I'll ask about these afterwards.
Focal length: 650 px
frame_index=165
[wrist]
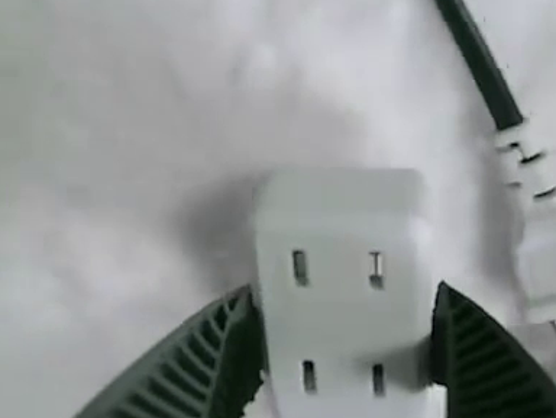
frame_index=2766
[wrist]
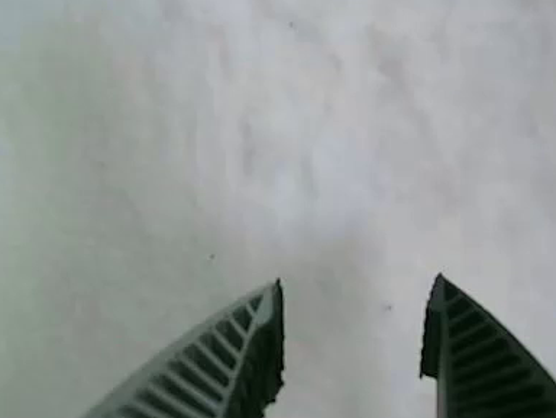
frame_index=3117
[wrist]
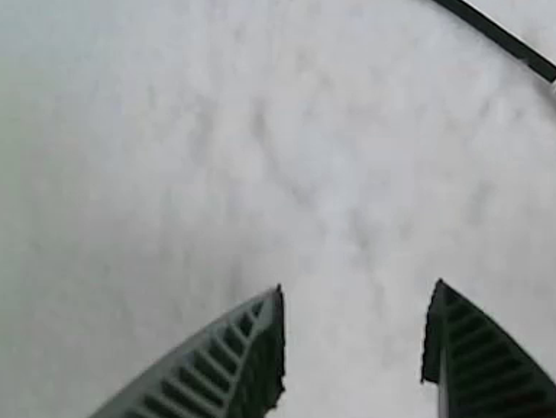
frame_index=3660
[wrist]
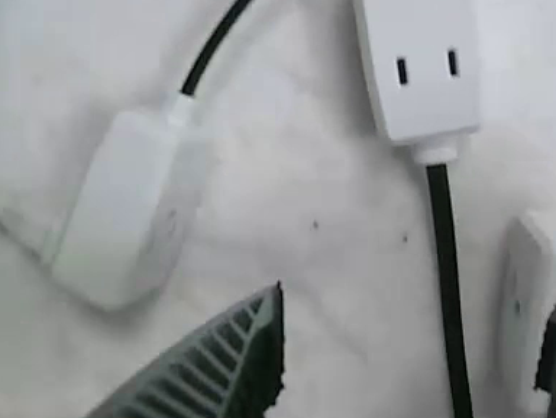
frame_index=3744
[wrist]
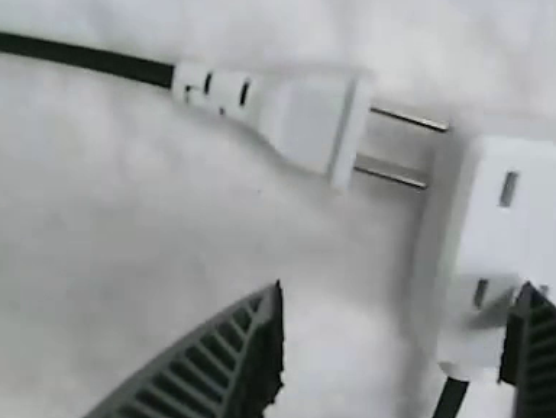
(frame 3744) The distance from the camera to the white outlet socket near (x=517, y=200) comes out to 4.6 inches.
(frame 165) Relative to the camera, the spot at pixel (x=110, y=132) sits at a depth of 5.2 inches.
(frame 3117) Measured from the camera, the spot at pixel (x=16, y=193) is 9.3 inches away.
